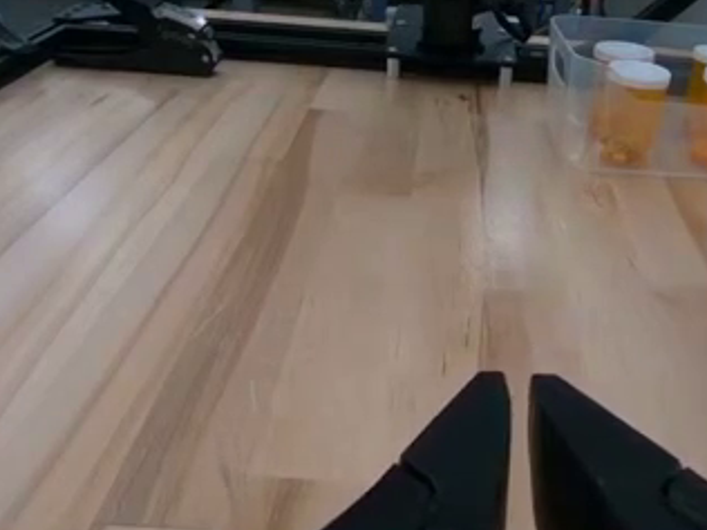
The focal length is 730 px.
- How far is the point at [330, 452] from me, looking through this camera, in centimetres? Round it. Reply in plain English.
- The estimated depth of the point at [330, 452] from the camera is 29 centimetres.
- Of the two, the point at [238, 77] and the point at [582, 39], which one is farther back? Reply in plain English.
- In terms of distance to the camera, between the point at [238, 77] and the point at [582, 39] the larger belongs to the point at [238, 77].
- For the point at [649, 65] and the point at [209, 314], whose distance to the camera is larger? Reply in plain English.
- For the point at [649, 65] versus the point at [209, 314], the deeper object is the point at [649, 65].
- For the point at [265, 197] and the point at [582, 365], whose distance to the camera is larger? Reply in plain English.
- Out of the point at [265, 197] and the point at [582, 365], the one further from the camera is the point at [265, 197].
